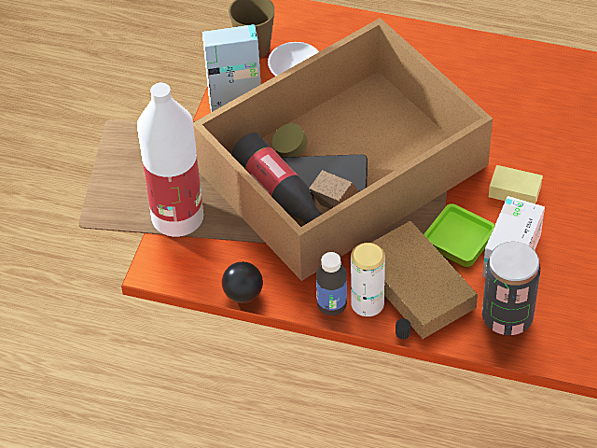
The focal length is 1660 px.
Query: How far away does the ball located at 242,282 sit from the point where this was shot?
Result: About 2.64 m.
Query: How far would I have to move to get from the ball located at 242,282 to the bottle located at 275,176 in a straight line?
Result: About 0.21 m.
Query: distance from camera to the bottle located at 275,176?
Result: About 2.75 m.
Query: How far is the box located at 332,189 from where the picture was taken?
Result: About 2.72 m.
